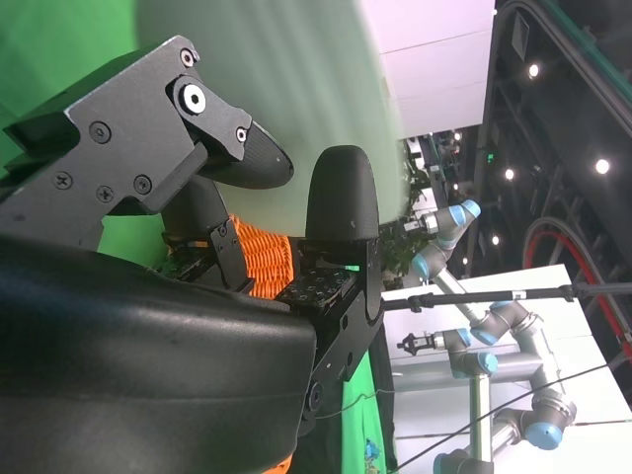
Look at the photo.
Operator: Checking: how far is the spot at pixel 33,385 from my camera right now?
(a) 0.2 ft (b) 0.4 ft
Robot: a
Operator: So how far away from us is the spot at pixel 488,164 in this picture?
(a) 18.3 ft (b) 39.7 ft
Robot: a
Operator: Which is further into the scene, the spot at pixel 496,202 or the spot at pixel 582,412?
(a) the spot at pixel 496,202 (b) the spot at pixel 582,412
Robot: a
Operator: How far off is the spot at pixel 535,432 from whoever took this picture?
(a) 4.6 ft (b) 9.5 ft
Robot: a
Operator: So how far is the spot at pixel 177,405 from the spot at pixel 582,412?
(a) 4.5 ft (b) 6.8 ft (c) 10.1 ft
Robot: b
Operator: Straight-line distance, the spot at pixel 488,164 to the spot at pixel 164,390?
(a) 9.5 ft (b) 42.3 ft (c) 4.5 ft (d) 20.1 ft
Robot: d
